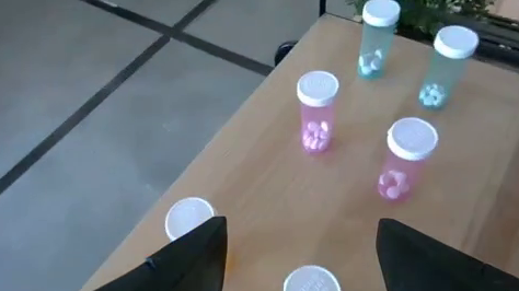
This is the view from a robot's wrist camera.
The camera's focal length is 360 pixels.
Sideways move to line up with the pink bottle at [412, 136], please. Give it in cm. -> right 6.6
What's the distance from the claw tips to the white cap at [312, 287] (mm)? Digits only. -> 61
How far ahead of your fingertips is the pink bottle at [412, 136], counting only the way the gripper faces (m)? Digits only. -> 0.099
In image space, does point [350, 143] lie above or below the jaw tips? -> above
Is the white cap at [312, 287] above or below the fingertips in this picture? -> below
